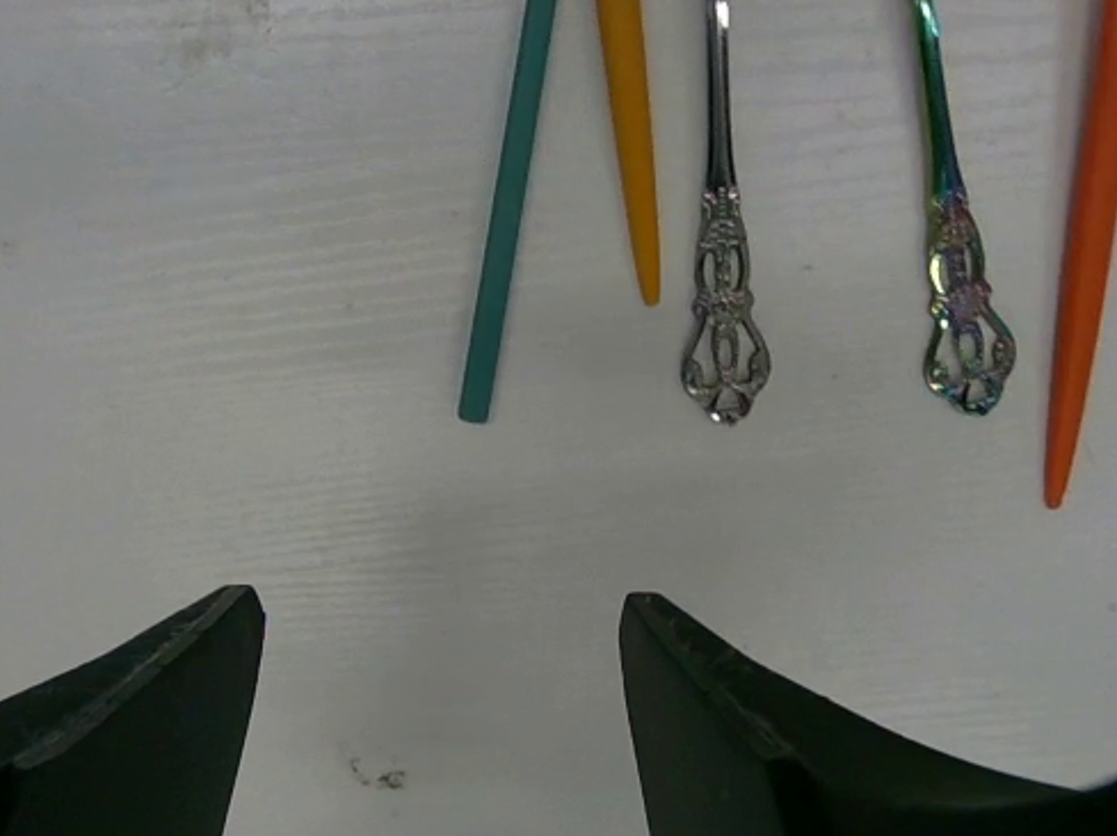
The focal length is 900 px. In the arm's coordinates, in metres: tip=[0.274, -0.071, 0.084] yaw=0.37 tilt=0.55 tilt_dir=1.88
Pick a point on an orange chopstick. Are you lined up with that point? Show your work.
Orange chopstick: at (622, 115)
Spot straight below the gripper: (440, 485)
Offset right in the image: about 0.038 m
Offset up in the image: about 0.082 m
Image right, in the arm's axes = (cos(yaw), sin(yaw)) = (cos(0.37), sin(0.37)) = (0.932, 0.362)
Image up, in the arm's axes = (-sin(yaw), cos(yaw)) = (-0.362, 0.932)
Move = offset right * image right + offset up * image up = 0.038 * (0.932, 0.362) + 0.082 * (-0.362, 0.932) = (0.006, 0.090) m
Target = tip + move = (0.274, -0.071) + (0.006, 0.090) = (0.280, 0.019) m
Distance to move = sqrt(0.006^2 + 0.090^2) = 0.090 m
Lined up (within 0.02 m)? 0.090 >= 0.02, so no
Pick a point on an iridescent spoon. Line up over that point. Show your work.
Iridescent spoon: at (965, 311)
Spot straight below the gripper: (440, 485)
Offset right in the image: about 0.118 m
Offset up in the image: about 0.042 m
Image right, in the arm's axes = (cos(yaw), sin(yaw)) = (cos(0.37), sin(0.37)) = (0.932, 0.362)
Image up, in the arm's axes = (-sin(yaw), cos(yaw)) = (-0.362, 0.932)
Move = offset right * image right + offset up * image up = 0.118 * (0.932, 0.362) + 0.042 * (-0.362, 0.932) = (0.095, 0.082) m
Target = tip + move = (0.274, -0.071) + (0.095, 0.082) = (0.369, 0.011) m
Distance to move = sqrt(0.095^2 + 0.082^2) = 0.125 m
Lined up already (within 0.02 m)? 0.125 >= 0.02, so no
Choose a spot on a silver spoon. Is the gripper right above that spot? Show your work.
Silver spoon: at (722, 311)
Spot straight below the gripper: (440, 485)
Offset right in the image: about 0.063 m
Offset up in the image: about 0.042 m
Image right, in the arm's axes = (cos(yaw), sin(yaw)) = (cos(0.37), sin(0.37)) = (0.932, 0.362)
Image up, in the arm's axes = (-sin(yaw), cos(yaw)) = (-0.362, 0.932)
Move = offset right * image right + offset up * image up = 0.063 * (0.932, 0.362) + 0.042 * (-0.362, 0.932) = (0.044, 0.062) m
Target = tip + move = (0.274, -0.071) + (0.044, 0.062) = (0.318, -0.009) m
Distance to move = sqrt(0.044^2 + 0.062^2) = 0.076 m
Lined up (within 0.02 m)? 0.076 >= 0.02, so no
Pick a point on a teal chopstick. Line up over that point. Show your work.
Teal chopstick: at (512, 174)
Spot straight below the gripper: (440, 485)
Offset right in the image: about 0.015 m
Offset up in the image: about 0.070 m
Image right, in the arm's axes = (cos(yaw), sin(yaw)) = (cos(0.37), sin(0.37)) = (0.932, 0.362)
Image up, in the arm's axes = (-sin(yaw), cos(yaw)) = (-0.362, 0.932)
Move = offset right * image right + offset up * image up = 0.015 * (0.932, 0.362) + 0.070 * (-0.362, 0.932) = (-0.011, 0.071) m
Target = tip + move = (0.274, -0.071) + (-0.011, 0.071) = (0.263, 0.000) m
Distance to move = sqrt((-0.011)^2 + 0.071^2) = 0.072 m
Lined up already (within 0.02 m)? 0.072 >= 0.02, so no
